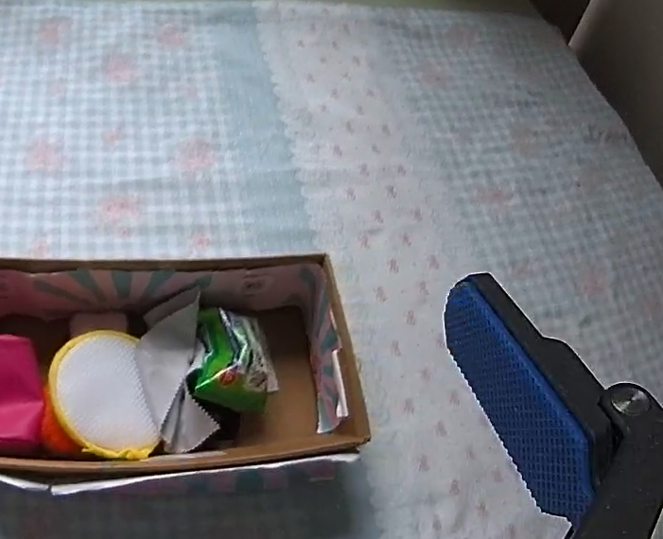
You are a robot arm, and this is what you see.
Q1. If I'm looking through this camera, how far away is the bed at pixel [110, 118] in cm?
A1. The bed at pixel [110, 118] sits about 63.3 cm away.

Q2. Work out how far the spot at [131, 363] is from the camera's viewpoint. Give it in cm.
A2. Somewhere near 46.1 cm.

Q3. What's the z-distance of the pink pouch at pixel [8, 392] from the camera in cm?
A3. I'd estimate 41.3 cm.

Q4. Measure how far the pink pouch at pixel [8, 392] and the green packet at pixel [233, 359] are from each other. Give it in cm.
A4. That's roughly 18.6 cm.

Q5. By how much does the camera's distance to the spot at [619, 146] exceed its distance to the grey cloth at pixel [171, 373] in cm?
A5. Roughly 33.4 cm farther from the camera.

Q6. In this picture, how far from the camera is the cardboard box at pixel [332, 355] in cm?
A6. 48.5 cm from the camera.

